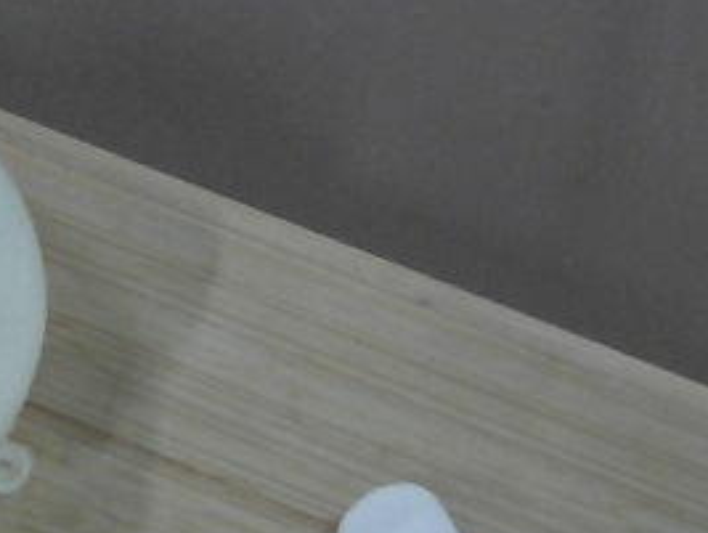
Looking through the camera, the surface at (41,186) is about 19 centimeters away.
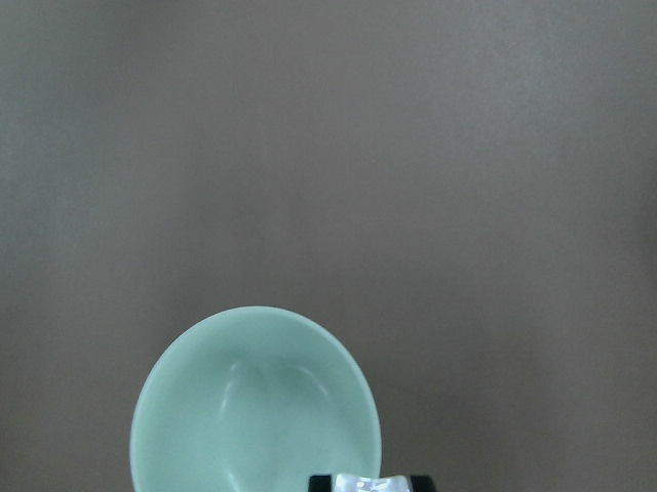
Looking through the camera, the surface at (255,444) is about 28 centimeters away.
